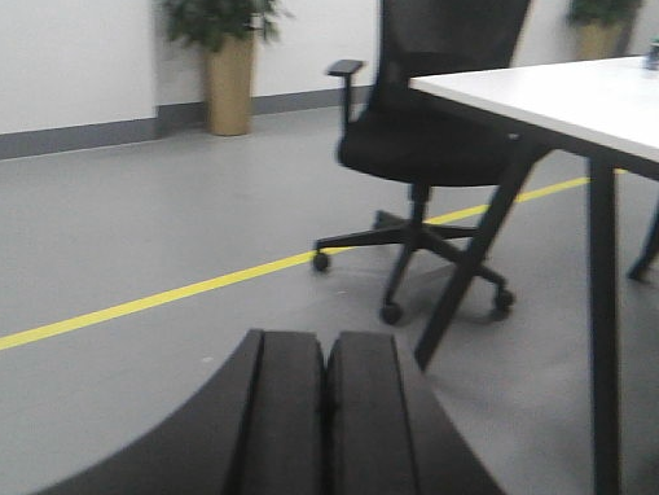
- camera-to-spot at pixel (306, 193) distance: 2.74 m
- the spot at pixel (324, 259) camera range: 2.10 m
- depth order the spot at pixel (548, 446) vs the spot at pixel (519, 264) - farther: The spot at pixel (519, 264)
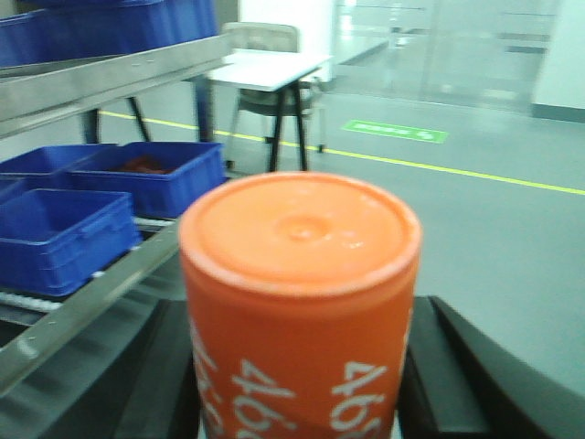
- camera-to-spot at pixel (309, 335) distance: 0.07 m
- the spot at pixel (119, 196) camera range: 1.40 m
- depth order the spot at pixel (313, 233) vs the spot at pixel (145, 14) - farther: The spot at pixel (145, 14)
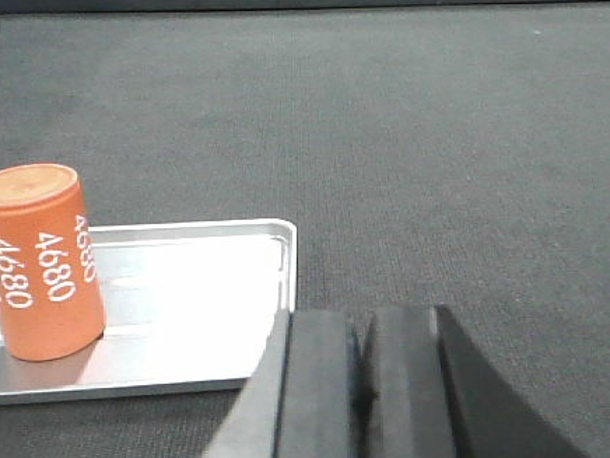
- camera-to-spot at pixel (325, 105) distance: 0.64 m
- the spot at pixel (427, 325) camera range: 0.11 m
- depth order the spot at pixel (241, 46) vs the spot at pixel (442, 313) - farther: The spot at pixel (241, 46)
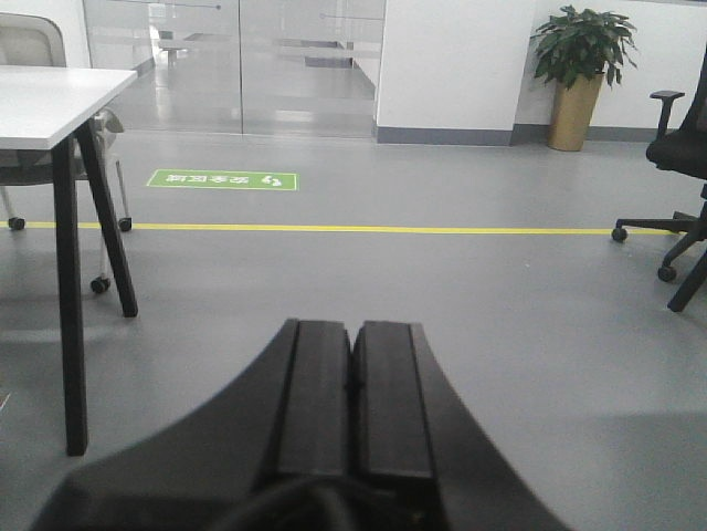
- camera-to-spot at pixel (383, 224) distance: 2.54 m
- the spot at pixel (453, 482) camera range: 0.07 m
- depth order the spot at pixel (333, 183) vs the spot at pixel (664, 302) - farther: The spot at pixel (333, 183)
